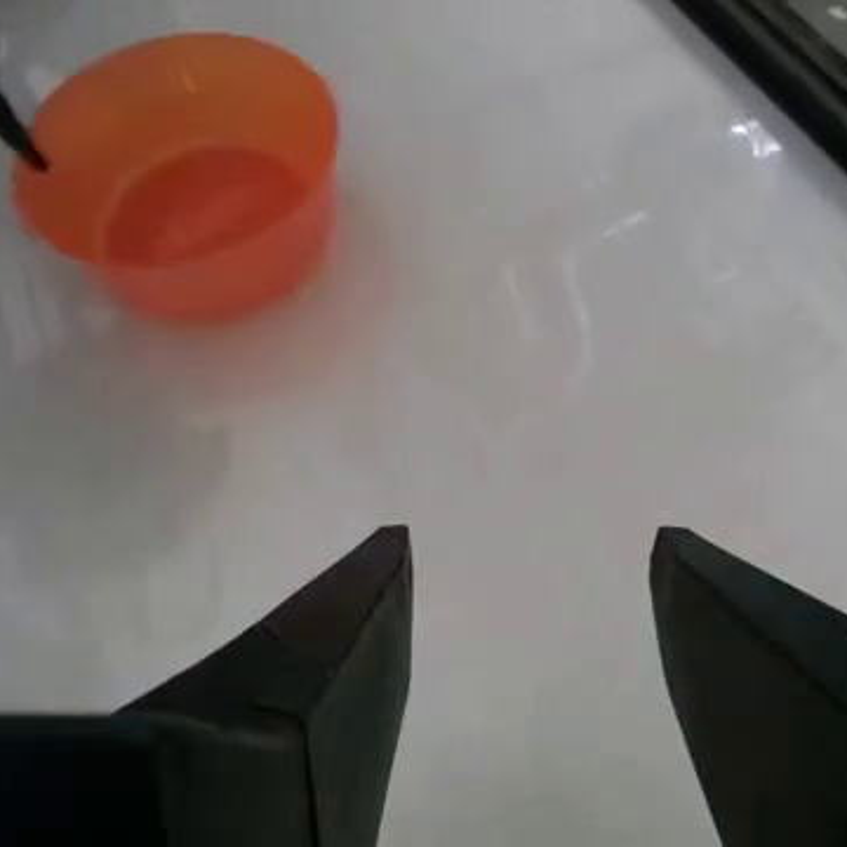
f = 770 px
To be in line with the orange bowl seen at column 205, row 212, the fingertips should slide 117 millimeters left.
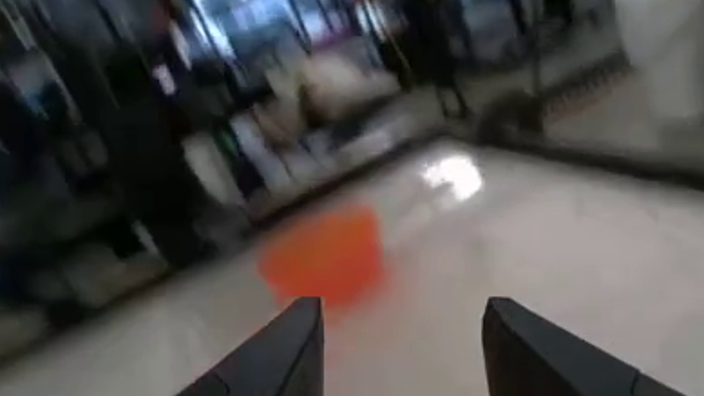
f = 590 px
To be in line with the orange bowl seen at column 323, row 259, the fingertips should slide 31 millimeters left.
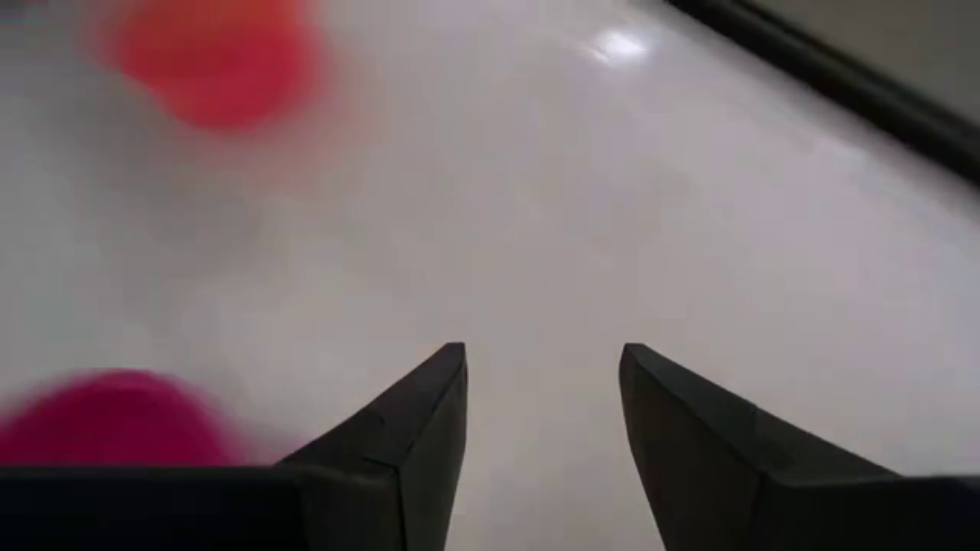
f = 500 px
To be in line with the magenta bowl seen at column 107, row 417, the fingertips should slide 151 millimeters left.
